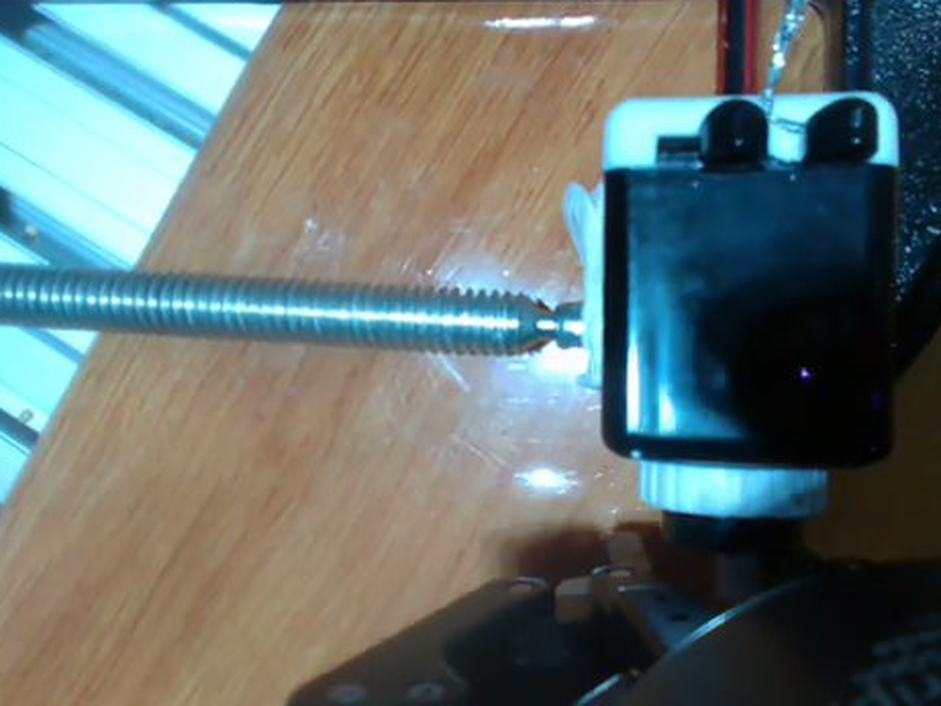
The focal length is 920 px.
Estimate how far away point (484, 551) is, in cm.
22.8
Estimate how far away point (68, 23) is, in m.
0.240
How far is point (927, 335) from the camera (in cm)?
20.0
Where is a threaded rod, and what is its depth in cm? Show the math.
Position in the image: (413, 319)
Edges: (232, 338), (235, 279)
Size in the image = √((235 - 232)² + (338 - 279)²) = 59 px
True size ≈ 1.3 cm
Distance from the camera = focal length × true size / size in the image = 920 × 1.3 / 59 = 20.3 cm
